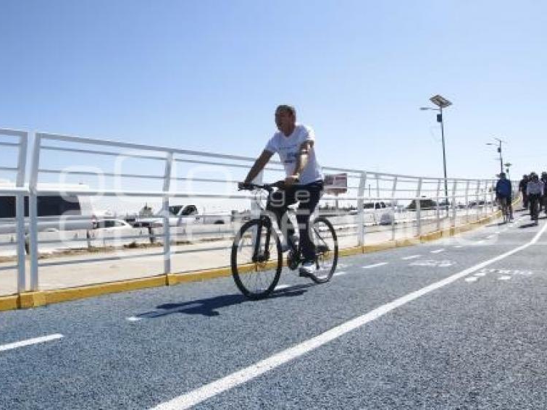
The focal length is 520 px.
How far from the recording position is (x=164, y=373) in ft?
9.82

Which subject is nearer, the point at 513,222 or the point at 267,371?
the point at 267,371

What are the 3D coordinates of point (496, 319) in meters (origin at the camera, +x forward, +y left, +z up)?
(4.30, -1.82, -0.93)

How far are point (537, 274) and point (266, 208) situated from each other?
146 inches

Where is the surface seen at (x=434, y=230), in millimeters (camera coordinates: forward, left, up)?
(17228, -5279, -845)

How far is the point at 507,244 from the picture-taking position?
12450 mm

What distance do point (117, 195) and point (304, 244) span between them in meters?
2.39

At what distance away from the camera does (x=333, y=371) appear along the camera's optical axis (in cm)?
301

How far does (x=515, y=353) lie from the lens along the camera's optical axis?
11.0 feet

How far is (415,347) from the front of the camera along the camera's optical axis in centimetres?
349

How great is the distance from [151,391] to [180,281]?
423 cm

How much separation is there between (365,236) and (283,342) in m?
12.2

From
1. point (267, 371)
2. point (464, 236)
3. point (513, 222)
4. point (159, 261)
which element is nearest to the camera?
point (267, 371)

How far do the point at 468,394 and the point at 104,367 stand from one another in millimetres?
2042

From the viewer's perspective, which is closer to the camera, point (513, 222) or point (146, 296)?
point (146, 296)

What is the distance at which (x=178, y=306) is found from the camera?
5058mm

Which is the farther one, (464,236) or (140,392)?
(464,236)

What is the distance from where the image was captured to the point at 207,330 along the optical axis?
4.01 meters

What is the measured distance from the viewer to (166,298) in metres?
5.53

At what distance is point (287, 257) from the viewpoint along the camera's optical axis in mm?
6176

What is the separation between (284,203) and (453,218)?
14187 millimetres

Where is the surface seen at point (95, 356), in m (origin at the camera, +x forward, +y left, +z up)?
(3.32, 1.14, -0.97)

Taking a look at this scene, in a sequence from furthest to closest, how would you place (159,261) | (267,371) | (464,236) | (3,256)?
1. (464,236)
2. (3,256)
3. (159,261)
4. (267,371)
